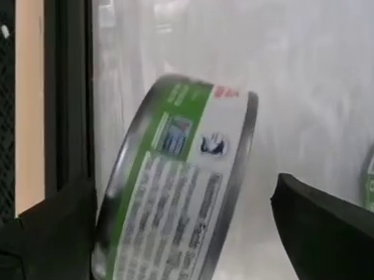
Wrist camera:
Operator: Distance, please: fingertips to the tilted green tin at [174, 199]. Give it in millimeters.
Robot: approx. 25 mm
